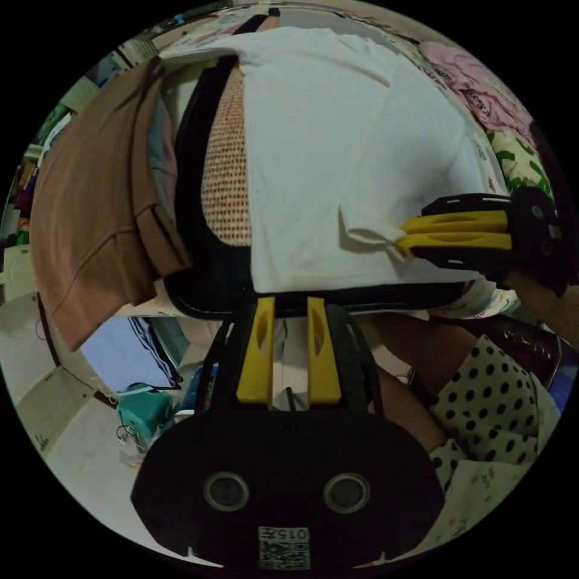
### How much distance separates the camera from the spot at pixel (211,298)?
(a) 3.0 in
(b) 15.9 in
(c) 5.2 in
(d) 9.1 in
d

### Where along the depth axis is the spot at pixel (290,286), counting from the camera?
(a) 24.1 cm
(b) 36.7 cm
a

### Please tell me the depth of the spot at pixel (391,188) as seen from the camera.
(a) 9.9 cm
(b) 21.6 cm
b

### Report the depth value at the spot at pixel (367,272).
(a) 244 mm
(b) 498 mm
a

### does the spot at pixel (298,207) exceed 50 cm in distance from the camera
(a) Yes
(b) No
b

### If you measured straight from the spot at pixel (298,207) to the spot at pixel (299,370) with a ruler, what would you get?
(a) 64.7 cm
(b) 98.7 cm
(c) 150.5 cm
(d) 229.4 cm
b

